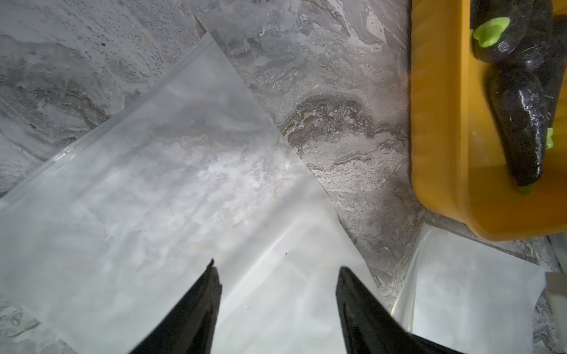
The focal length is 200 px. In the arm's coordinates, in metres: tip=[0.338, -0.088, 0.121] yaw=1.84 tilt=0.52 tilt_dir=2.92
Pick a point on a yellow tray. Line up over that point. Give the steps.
Yellow tray: pixel (461, 178)
Where the gripper would land: (251, 220)
Gap right in the image ≈ 0.176 m
Gap up in the image ≈ 0.039 m
Image right, in the arm's axes = (cos(yaw), sin(yaw)) = (cos(1.84), sin(1.84)) = (-0.266, 0.964)
Image up, in the arm's axes = (-sin(yaw), cos(yaw)) = (-0.964, -0.266)
Move = gap right × image right + gap up × image up = 0.176 × (-0.266, 0.964) + 0.039 × (-0.964, -0.266) = (-0.084, 0.159) m
Goal = tip + move = (0.338, -0.088) + (-0.084, 0.159) = (0.254, 0.071) m
Distance to move = √((-0.084)² + 0.159²) = 0.180 m
Lined up already (within 0.02 m)? 0.180 ≥ 0.02, so no
